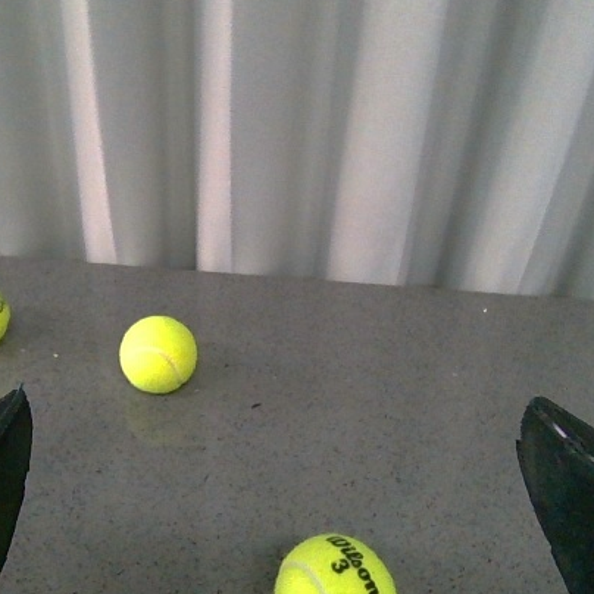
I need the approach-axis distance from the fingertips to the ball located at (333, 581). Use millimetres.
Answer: 106
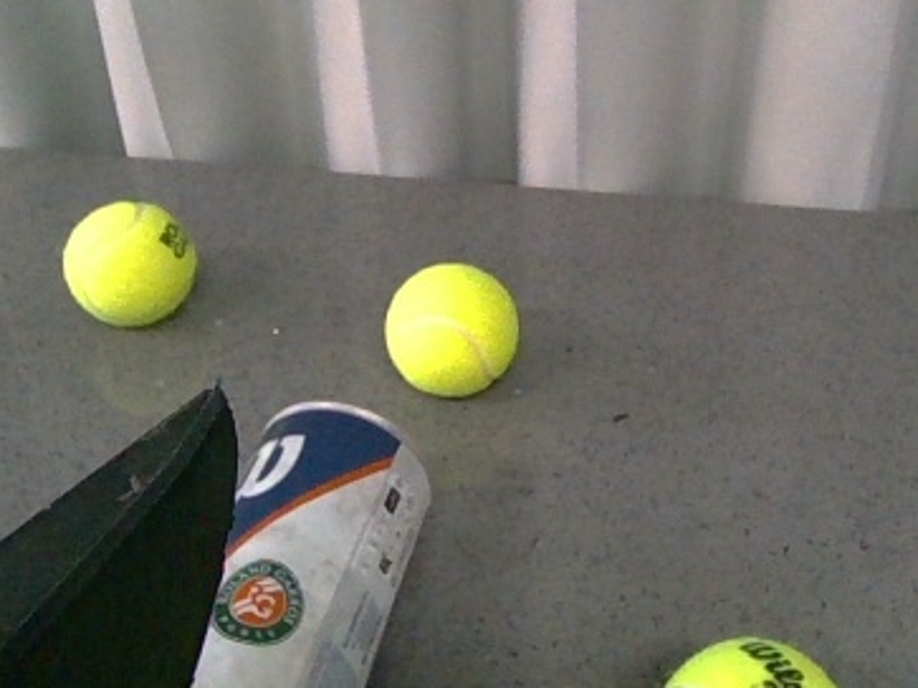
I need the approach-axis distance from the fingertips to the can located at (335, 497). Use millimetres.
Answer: 190
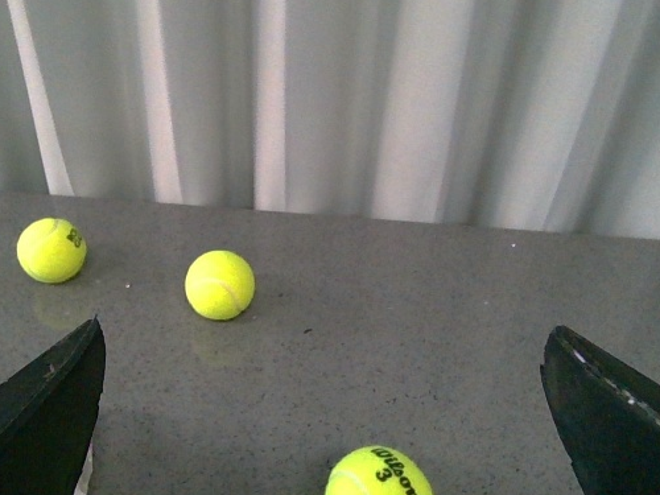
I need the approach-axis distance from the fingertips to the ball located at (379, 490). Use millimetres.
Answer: 107
